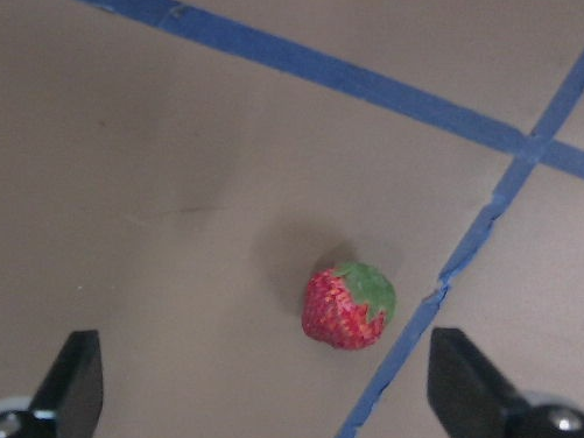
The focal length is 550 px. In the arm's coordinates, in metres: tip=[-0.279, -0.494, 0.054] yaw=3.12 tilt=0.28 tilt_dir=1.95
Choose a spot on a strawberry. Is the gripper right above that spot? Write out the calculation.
Strawberry: at (350, 298)
Spot straight below the gripper: (241, 251)
Error right in the picture: about 0.035 m
Error up in the picture: about -0.008 m
Picture right, in the arm's axes = (cos(yaw), sin(yaw)) = (cos(3.12), sin(3.12)) = (-1.000, 0.022)
Picture up, in the arm's axes = (-sin(yaw), cos(yaw)) = (-0.022, -1.000)
Move = error right * picture right + error up * picture up = 0.035 * (-1.000, 0.022) + (-0.008) * (-0.022, -1.000) = (-0.035, 0.009) m
New position = tip + move = (-0.279, -0.494) + (-0.035, 0.009) = (-0.314, -0.485) m
Distance to move = sqrt((-0.035)^2 + 0.009^2) = 0.036 m
Lined up (within 0.02 m)? 0.036 >= 0.02, so no
